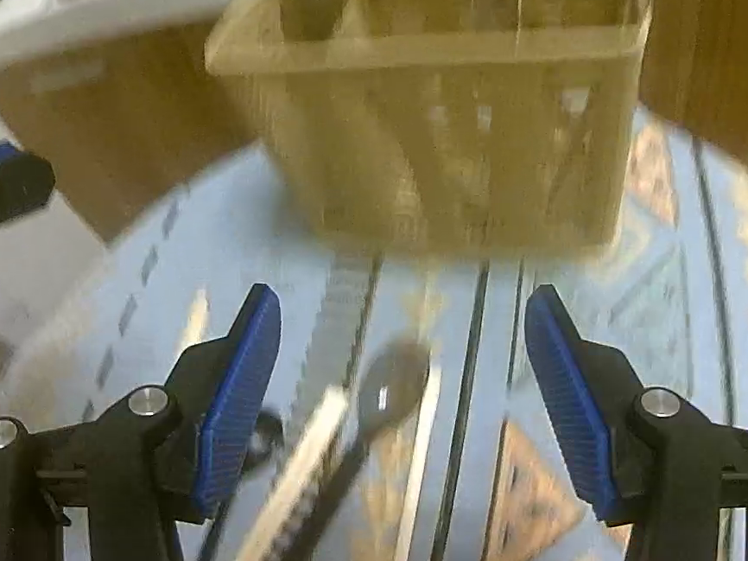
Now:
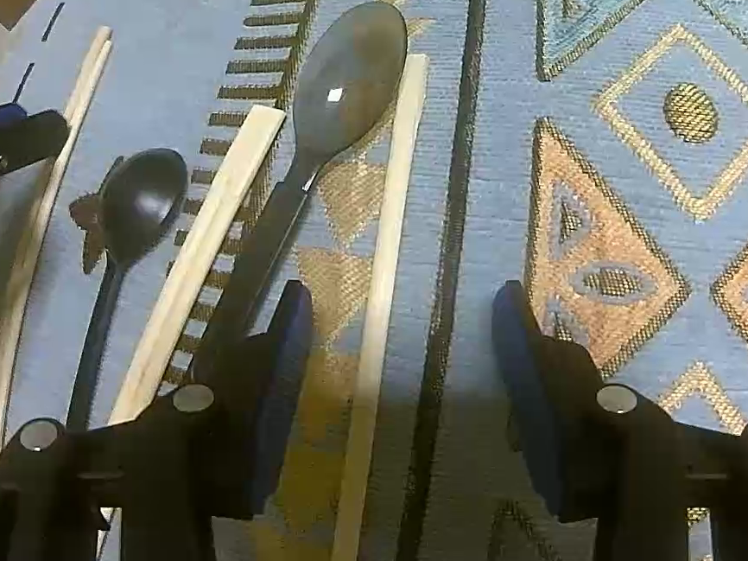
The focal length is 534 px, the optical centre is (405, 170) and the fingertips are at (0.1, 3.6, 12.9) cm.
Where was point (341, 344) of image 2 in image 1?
[384, 541]
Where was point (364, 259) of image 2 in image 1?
[399, 493]
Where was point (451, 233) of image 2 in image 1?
[449, 482]
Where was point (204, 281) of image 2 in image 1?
[297, 497]
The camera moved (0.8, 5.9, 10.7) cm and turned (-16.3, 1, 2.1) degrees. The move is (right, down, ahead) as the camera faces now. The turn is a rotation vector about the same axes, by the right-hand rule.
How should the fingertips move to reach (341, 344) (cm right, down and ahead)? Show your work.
Same point in image 1: (384, 541)
Lens distortion: large, but it mostly cancels out here
With the camera's turn undone = (384, 541) rotated by (16.3, -1, -2.1) degrees = (387, 349)
Parallax in x = 387 − 341 = 46 px
Pixels from centre = 387 − 405 = -18 px
Depth = (focal length × move right − pixels from centre × move ahead) / parallax = (534 × 0.8 − (-18) × 10.7) / 46 = (427.2 − (-192.6)) / 46 = 619.8 / 46 = 13.5 cm
Right of the camera ≈ -1.7 cm
Down from the camera ≈ 4.6 cm
Offset = (right, down, depth) − fingertips = (-1.7, 4.6, 13.5) − (0.1, 3.6, 12.9) = (-1.8, 1.0, 0.6) cm
If I closed now, would that point be between the fingertips? maybe
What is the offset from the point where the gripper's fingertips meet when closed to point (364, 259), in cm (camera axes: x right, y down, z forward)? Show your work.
Same point in image 1: (399, 493)
Lens distortion: too large to triangulate
Estimated depth ≈ 14.2 cm
Right of the camera = (x − centre x) × depth / focal length = (364 − 405) × 14.2 / 534 = -1.1 cm
Down from the camera = (y − centre y) × depth / focal length = (259 − 170) × 14.2 / 534 = 2.4 cm
Offset = (right, down, depth) − fingertips = (-1.1, 2.4, 14.2) − (0.1, 3.6, 12.9) = (-1.2, -1.2, 1.3) cm
If I closed now, would that point be between the fingertips? no
